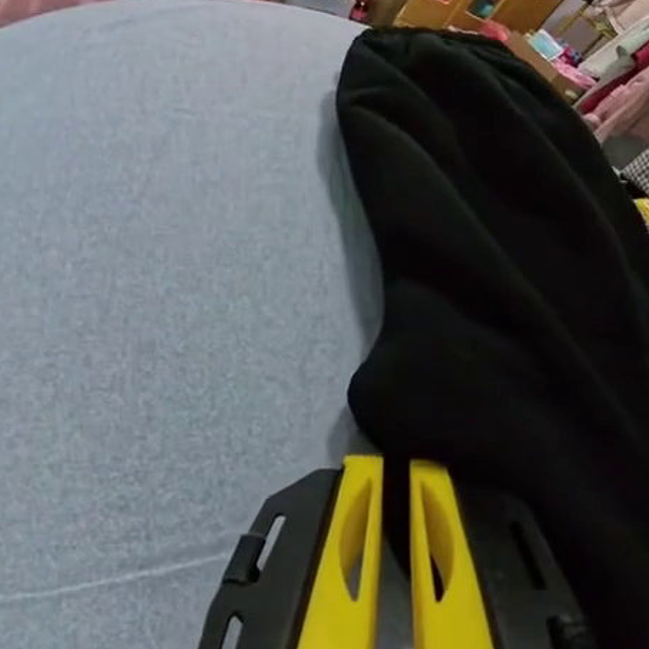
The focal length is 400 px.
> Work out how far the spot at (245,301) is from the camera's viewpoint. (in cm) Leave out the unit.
15.6
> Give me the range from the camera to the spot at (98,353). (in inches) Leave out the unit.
5.0
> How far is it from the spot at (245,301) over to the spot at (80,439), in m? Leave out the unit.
0.075
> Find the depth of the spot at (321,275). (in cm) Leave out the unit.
17.6
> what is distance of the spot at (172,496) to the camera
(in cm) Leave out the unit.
11.1
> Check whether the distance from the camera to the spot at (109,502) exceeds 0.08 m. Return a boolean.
True
